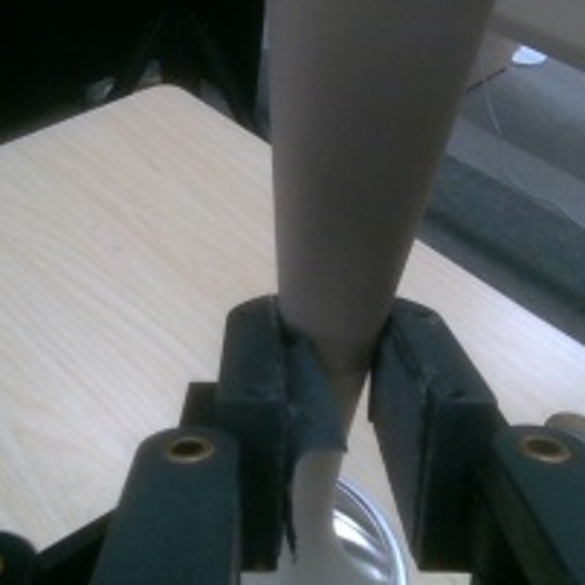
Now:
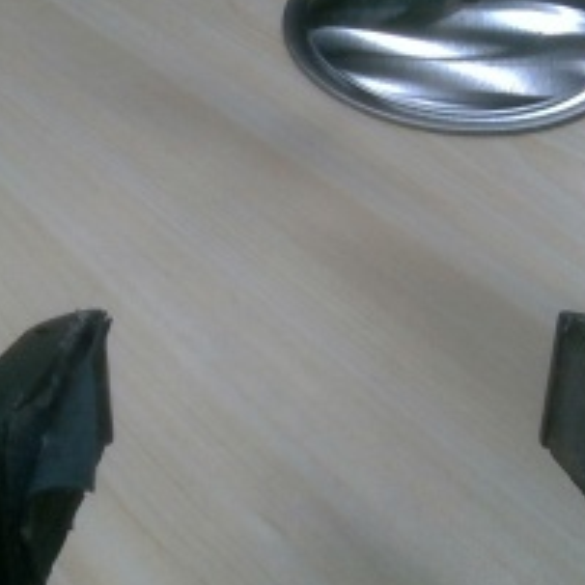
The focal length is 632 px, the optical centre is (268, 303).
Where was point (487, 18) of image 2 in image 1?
hidden
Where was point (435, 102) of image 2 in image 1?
out of view
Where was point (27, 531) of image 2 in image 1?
on the gripper
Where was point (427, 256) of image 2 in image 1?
out of view
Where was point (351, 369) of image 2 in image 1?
out of view
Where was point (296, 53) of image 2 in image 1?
out of view
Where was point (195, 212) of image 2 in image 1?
out of view
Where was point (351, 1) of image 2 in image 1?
hidden
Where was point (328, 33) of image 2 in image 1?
out of view
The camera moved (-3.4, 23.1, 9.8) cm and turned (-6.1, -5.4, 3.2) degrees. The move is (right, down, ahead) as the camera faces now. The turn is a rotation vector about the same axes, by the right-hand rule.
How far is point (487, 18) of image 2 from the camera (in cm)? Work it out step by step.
Match in image 1: hidden, so can't triangulate
Estimated depth: about 25.8 cm
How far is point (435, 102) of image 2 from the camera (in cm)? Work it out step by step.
Match in image 1: out of view, so can't triangulate
Estimated depth: about 23.5 cm
